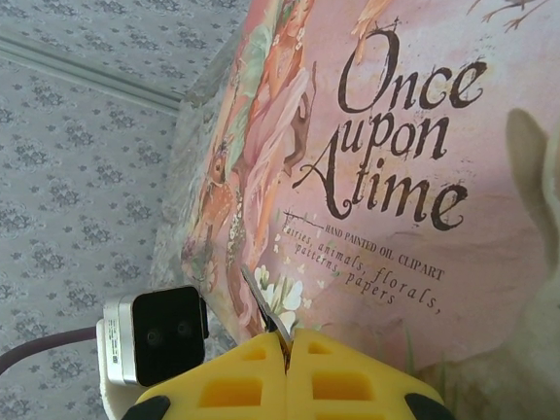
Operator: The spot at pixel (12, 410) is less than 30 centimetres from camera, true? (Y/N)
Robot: N
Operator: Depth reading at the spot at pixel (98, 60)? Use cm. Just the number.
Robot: 68.7
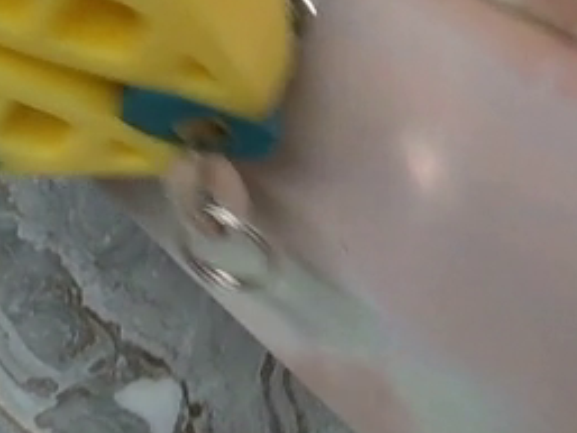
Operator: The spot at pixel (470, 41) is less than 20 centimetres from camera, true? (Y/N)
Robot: Y
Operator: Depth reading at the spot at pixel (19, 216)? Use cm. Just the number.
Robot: 29.4
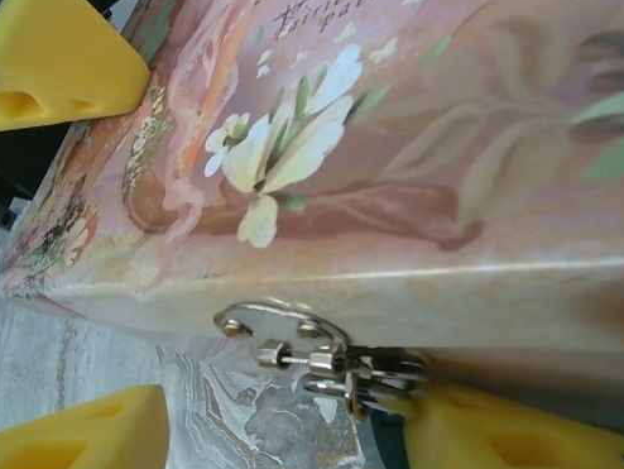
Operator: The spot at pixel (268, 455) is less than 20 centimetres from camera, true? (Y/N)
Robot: Y
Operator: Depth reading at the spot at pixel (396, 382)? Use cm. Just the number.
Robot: 8.3
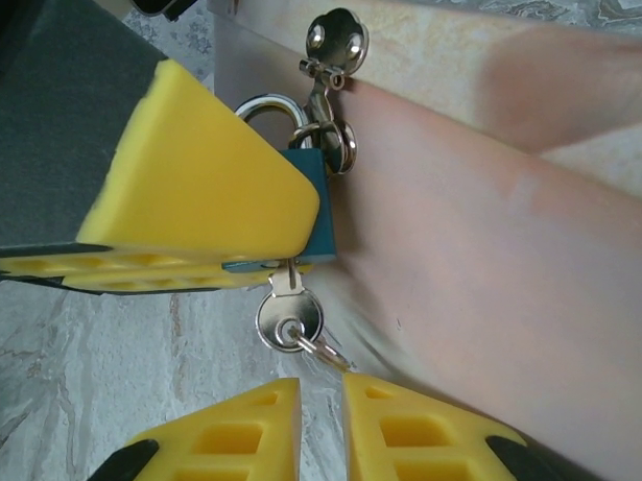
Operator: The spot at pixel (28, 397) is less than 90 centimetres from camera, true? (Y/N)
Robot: Y
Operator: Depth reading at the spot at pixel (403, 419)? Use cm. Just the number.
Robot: 7.1
